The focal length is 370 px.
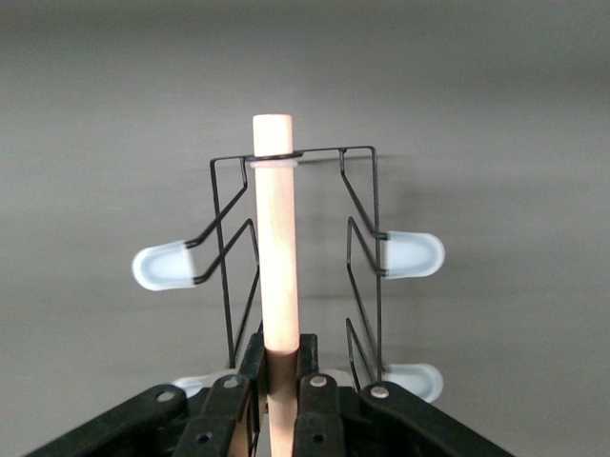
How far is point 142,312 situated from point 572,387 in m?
0.493

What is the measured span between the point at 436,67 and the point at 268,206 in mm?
289

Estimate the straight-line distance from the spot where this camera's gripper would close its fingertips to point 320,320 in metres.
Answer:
0.248

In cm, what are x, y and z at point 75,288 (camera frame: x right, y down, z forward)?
(-26.1, 6.3, 41.1)

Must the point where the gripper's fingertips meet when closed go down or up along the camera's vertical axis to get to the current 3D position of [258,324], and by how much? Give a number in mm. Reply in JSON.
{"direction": "down", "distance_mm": 40}

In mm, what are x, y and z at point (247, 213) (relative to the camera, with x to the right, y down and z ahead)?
(-63, -20, 384)

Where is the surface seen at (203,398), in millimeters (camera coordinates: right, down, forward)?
(-34, 54, 118)

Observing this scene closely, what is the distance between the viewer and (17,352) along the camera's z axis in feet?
1.420

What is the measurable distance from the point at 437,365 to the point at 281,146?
371 mm

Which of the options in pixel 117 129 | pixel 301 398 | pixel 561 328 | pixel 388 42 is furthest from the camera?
pixel 561 328

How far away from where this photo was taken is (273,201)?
13.4cm

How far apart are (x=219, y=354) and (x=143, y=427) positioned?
1.115 ft

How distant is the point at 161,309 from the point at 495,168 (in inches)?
15.11

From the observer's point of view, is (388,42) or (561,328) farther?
(561,328)

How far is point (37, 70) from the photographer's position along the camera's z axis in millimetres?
360

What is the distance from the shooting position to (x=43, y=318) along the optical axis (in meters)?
0.421

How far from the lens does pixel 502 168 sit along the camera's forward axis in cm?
36.3

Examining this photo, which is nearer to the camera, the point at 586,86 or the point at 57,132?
the point at 586,86

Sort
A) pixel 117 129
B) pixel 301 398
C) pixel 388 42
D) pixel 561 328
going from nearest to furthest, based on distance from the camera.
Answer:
pixel 301 398
pixel 388 42
pixel 117 129
pixel 561 328

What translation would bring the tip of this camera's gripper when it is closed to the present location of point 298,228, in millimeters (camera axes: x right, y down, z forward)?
(1, -67, 221)

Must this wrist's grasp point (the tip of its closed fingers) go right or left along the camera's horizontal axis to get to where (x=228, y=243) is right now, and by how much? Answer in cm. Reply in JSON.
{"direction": "left", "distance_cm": 7.3}

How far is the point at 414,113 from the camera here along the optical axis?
355 mm

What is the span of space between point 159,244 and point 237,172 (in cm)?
11.6

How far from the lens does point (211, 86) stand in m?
0.357

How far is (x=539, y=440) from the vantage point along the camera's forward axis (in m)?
0.430

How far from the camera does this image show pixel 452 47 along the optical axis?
13.37 inches
